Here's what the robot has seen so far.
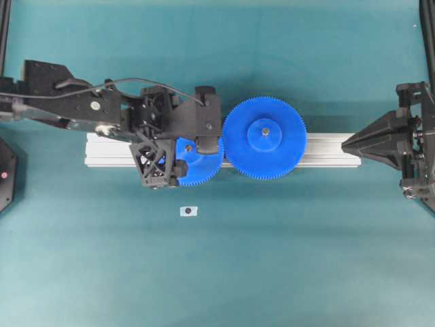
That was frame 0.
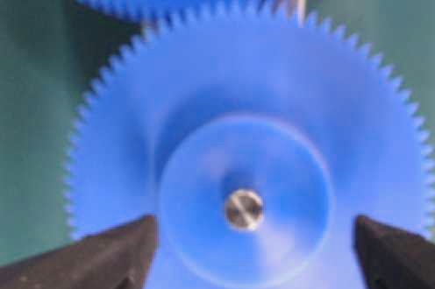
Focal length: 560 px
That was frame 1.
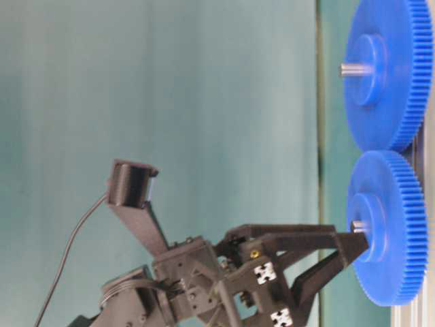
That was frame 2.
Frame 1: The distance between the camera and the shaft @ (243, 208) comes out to 159 millimetres.
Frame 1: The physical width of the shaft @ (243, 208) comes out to 11 millimetres.
